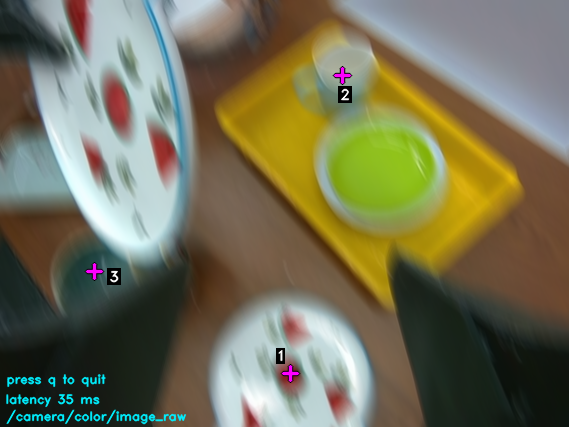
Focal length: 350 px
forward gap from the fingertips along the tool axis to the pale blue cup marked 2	41 cm
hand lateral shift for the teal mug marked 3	left: 23 cm
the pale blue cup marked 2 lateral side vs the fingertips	right
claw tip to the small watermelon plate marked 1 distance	36 cm
